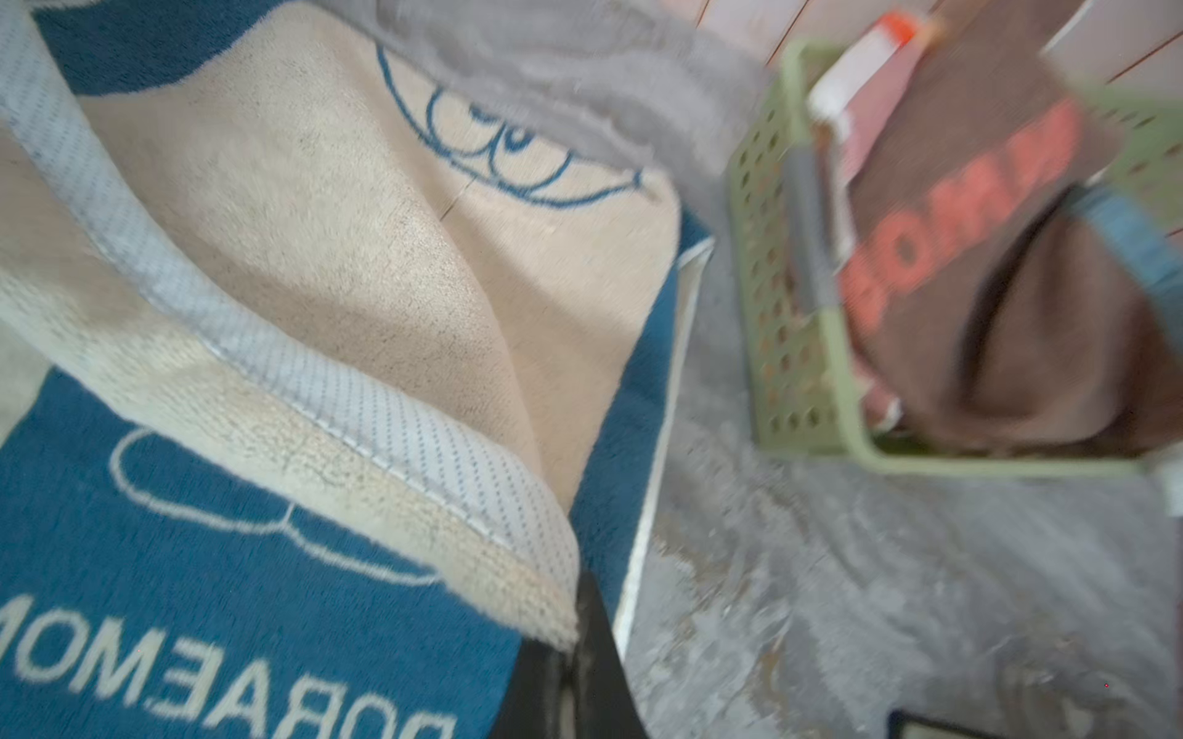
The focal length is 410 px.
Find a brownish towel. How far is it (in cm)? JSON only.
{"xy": [1004, 327], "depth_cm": 22.0}
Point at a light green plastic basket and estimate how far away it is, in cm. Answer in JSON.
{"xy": [807, 414], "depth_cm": 20.3}
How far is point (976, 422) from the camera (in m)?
0.202
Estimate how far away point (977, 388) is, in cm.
21.9
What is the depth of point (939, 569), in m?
0.249
